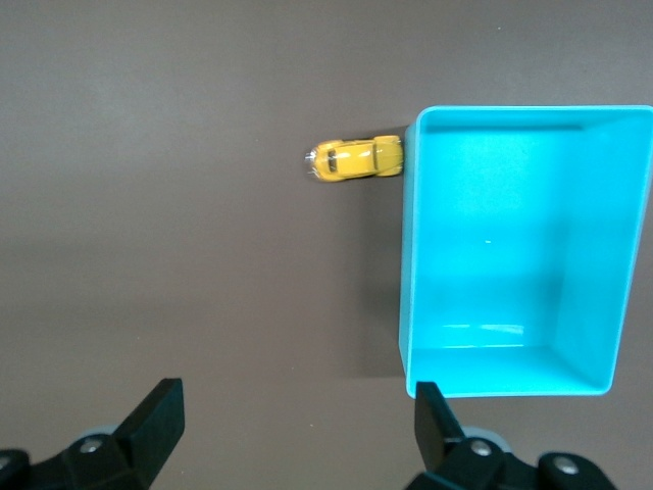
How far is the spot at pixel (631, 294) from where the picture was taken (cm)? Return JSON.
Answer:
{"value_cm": 53.9}
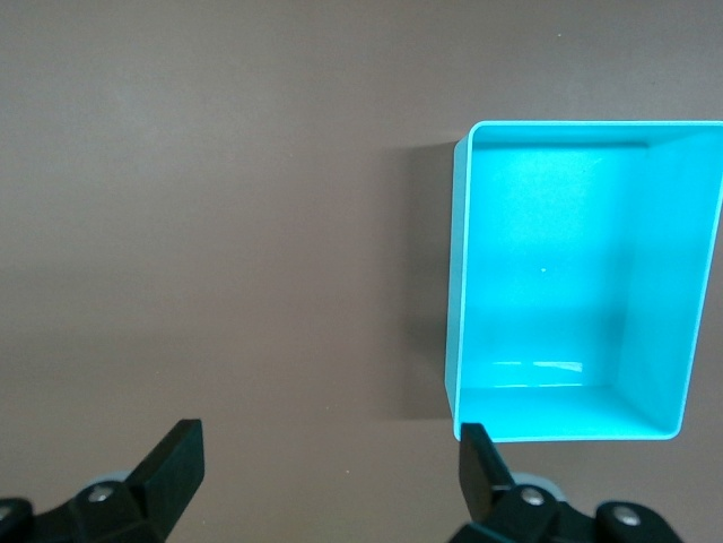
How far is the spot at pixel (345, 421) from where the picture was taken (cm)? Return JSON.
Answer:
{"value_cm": 56.1}
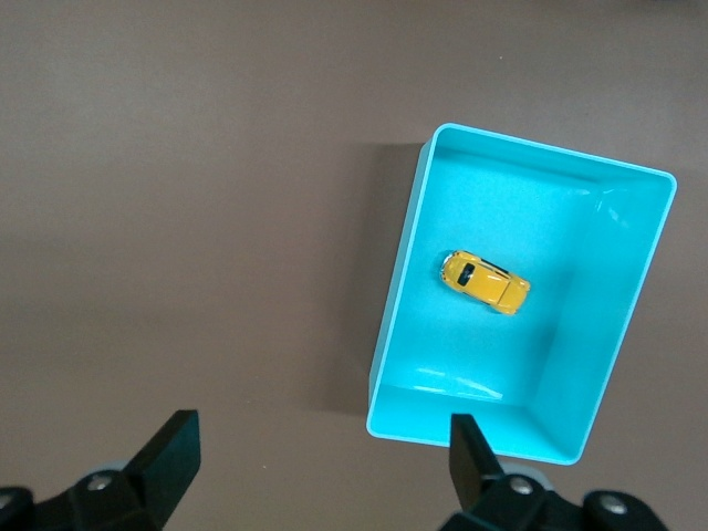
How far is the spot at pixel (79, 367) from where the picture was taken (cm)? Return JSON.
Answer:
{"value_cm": 52.3}
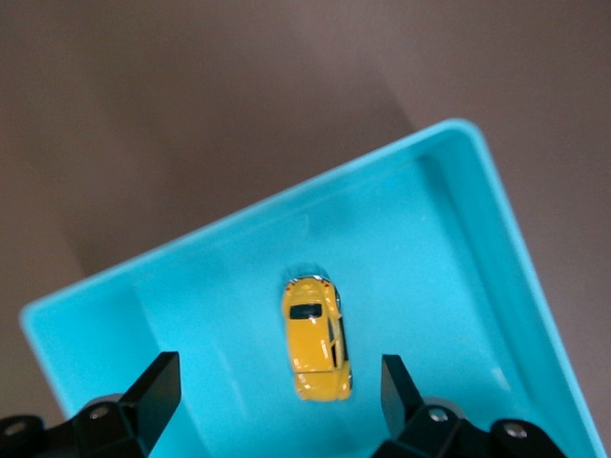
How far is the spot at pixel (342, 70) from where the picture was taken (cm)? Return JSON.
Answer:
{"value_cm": 28.4}
